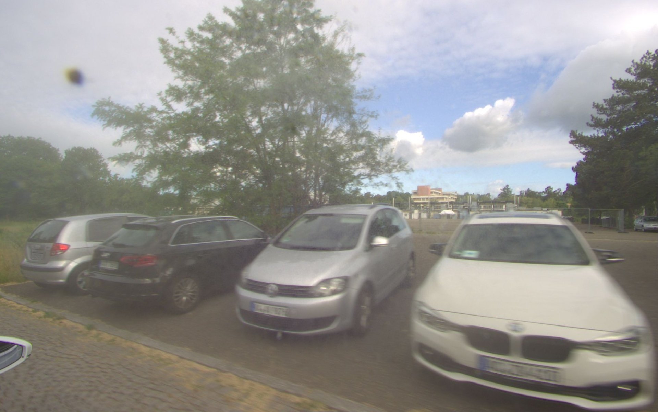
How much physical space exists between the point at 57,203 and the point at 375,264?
61.9 meters

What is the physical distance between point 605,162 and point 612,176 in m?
3.95

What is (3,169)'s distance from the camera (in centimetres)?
5594

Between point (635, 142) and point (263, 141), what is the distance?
157ft

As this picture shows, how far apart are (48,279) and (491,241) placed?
7.72 m

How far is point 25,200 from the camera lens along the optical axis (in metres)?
58.8

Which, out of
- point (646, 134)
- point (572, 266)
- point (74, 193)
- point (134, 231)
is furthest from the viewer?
point (74, 193)

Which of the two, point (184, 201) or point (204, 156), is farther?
point (204, 156)

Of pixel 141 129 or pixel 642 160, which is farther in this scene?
pixel 642 160

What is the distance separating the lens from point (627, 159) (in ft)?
109

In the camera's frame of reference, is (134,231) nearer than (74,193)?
Yes

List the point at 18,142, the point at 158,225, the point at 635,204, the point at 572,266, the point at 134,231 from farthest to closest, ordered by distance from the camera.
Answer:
the point at 18,142 → the point at 635,204 → the point at 134,231 → the point at 158,225 → the point at 572,266

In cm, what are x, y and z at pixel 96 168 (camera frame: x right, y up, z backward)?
(-3764, 674, -5429)

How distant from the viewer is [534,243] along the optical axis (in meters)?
4.60

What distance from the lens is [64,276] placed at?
6.13 m

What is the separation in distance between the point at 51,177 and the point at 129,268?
69.5 meters

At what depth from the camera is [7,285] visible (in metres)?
7.34

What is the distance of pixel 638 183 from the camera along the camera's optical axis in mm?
37623

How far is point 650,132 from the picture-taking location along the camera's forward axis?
1322 inches

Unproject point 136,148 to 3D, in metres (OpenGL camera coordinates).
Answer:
(-6.46, 2.04, -11.25)

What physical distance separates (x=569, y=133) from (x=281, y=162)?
1646 inches

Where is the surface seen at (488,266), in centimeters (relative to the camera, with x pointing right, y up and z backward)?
(164, -54, -347)

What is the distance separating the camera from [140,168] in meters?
9.89
